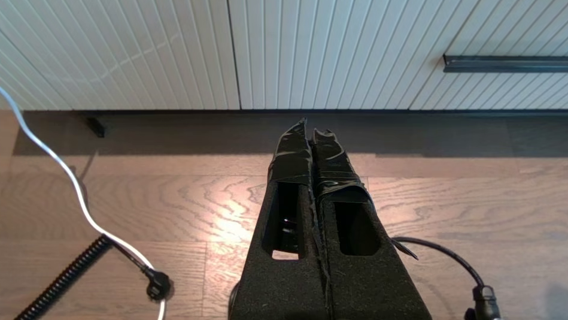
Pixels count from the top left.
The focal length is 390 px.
- point [78, 29] camera depth (m): 0.505
- point [465, 162] depth value (m): 0.827
- sensor-to-point [76, 232] distance (m): 0.755
- point [111, 224] z-depth (m): 0.762
- sensor-to-point [376, 84] distance (m): 0.649
- point [452, 63] z-depth (m): 0.576
- point [554, 192] distance from viewpoint (m): 0.806
- estimated 3D distance, point [465, 162] to point [78, 29] (m): 0.739
